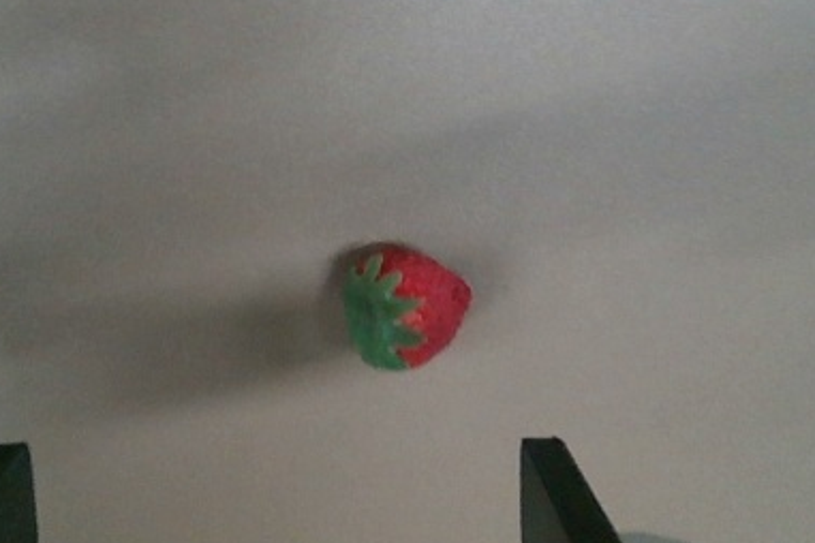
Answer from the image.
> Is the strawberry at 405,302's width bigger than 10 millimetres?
yes
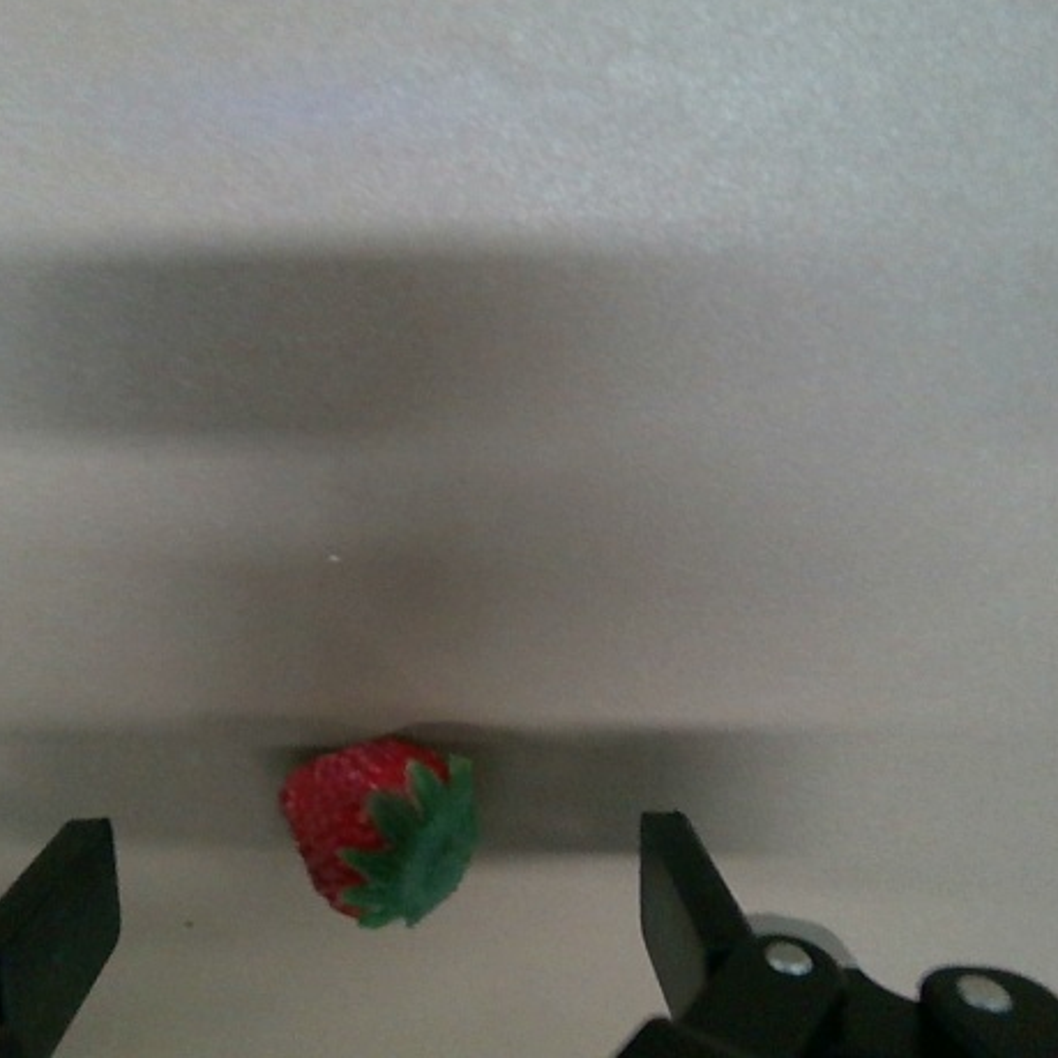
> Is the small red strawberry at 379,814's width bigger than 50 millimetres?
no
